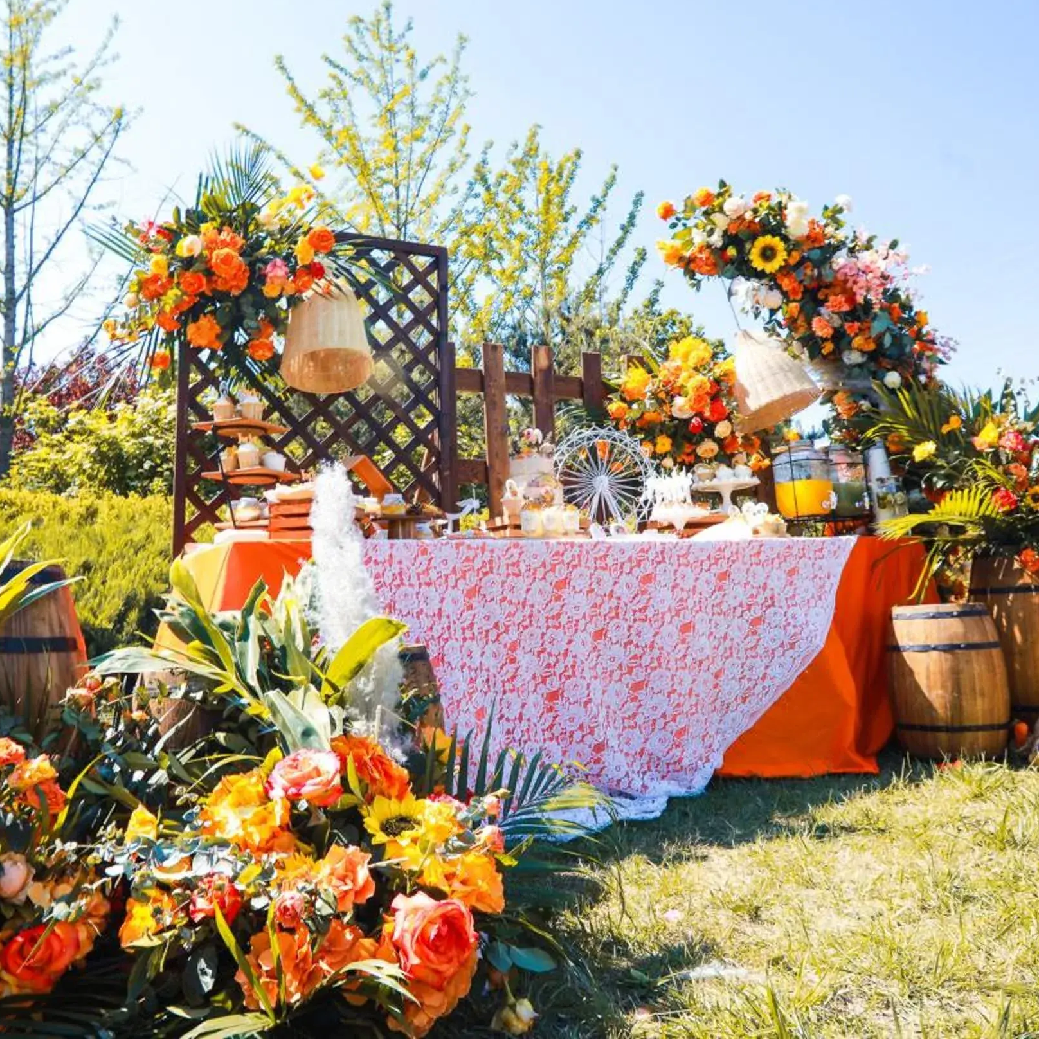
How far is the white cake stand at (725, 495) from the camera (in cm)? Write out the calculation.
Endpoints: (693, 486), (759, 483)
Actual span ≈ 27.4 cm
Apparent span = √((759 − 693)² + (486 − 483)²) = 66 px
Focal length ≈ 950 px
Depth = focal length × actual span / apparent span = 950 × 27.4 / 66 = 394.4 cm
